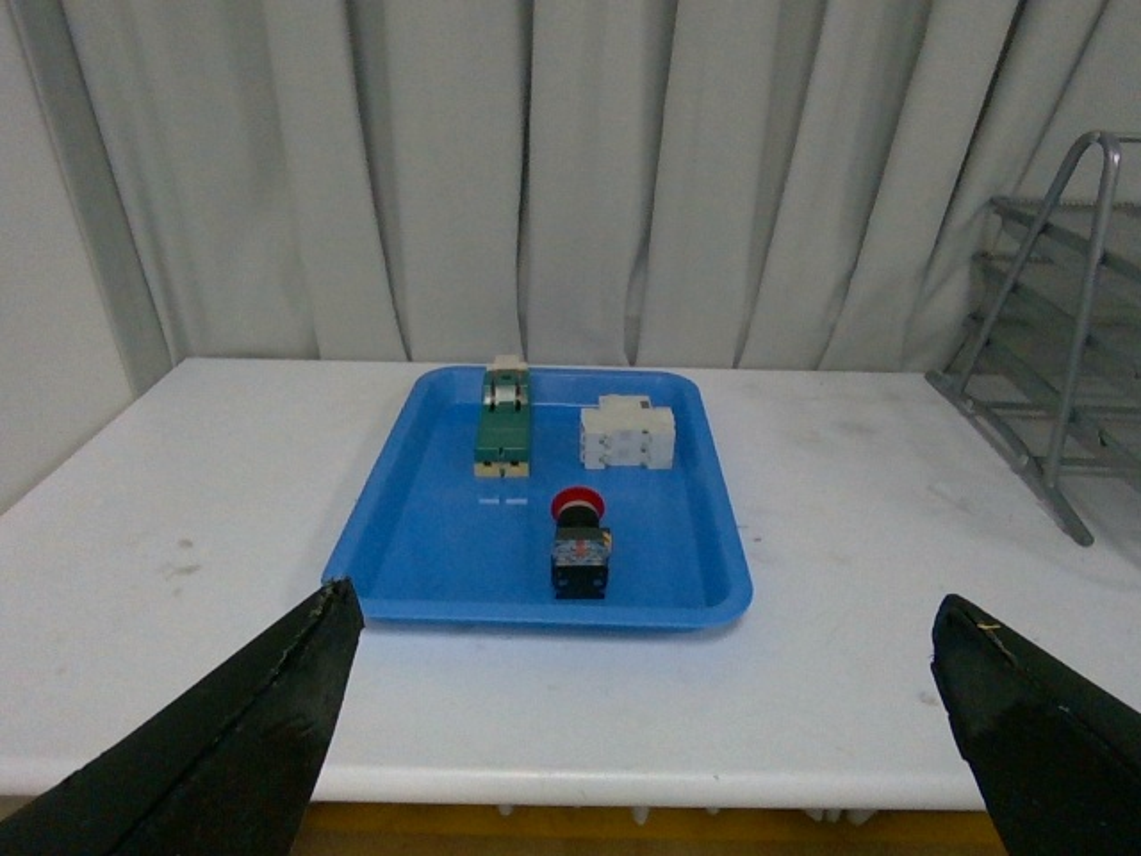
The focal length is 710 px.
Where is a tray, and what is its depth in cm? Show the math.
Location: (441, 544)
Edges: (362, 491), (727, 503)
Size in the image = sqrt((727 - 362)^2 + (503 - 491)^2) = 365 px
Actual size ≈ 26.5 cm
Depth = focal length * actual size / size in the image = 710 * 26.5 / 365 = 51.5 cm
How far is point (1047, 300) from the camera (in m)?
0.59
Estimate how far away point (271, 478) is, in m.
0.58
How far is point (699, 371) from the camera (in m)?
0.76
